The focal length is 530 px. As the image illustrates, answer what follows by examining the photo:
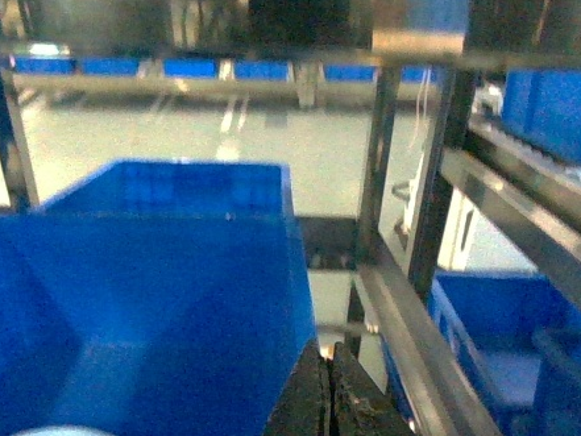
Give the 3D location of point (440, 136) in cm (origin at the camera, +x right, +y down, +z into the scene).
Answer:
(25.1, -13.6, 89.3)

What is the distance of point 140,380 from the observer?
0.56 m

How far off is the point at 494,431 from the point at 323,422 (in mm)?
499

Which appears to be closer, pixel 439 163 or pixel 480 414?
pixel 480 414

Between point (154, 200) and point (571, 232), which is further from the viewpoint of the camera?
point (154, 200)

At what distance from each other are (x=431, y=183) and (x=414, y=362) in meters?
0.38

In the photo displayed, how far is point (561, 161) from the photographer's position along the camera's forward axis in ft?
2.89

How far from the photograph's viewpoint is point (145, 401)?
530 mm

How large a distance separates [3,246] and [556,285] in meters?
0.59

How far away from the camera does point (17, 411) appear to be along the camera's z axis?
1.647ft

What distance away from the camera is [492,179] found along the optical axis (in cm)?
75.0

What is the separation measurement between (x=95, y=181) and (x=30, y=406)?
1.376 feet

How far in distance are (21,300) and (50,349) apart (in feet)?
0.21

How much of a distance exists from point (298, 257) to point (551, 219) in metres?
0.31

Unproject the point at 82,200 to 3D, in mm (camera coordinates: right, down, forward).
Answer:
(-317, -26, 792)

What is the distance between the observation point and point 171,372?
57.3 cm

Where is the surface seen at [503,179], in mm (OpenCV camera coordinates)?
(309, -55, 772)

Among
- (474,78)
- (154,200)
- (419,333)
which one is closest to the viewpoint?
(419,333)

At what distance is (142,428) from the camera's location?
19.46 inches

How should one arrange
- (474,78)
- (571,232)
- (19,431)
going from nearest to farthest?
1. (19,431)
2. (571,232)
3. (474,78)

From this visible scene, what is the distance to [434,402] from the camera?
578mm

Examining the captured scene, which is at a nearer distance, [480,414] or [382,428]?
[382,428]

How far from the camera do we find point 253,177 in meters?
1.01
